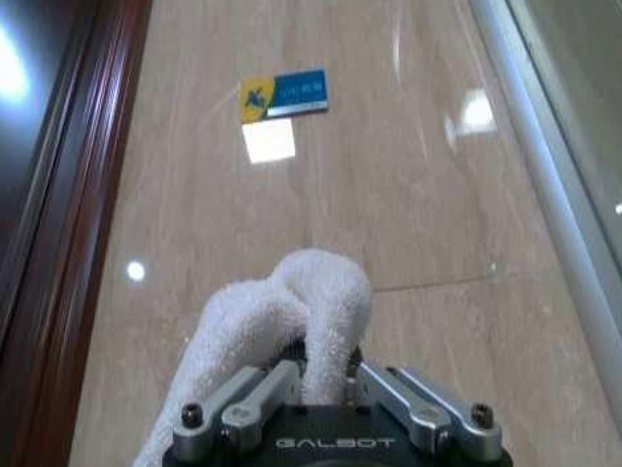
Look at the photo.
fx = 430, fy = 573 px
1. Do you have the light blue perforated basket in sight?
No
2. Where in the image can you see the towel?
(x=282, y=314)
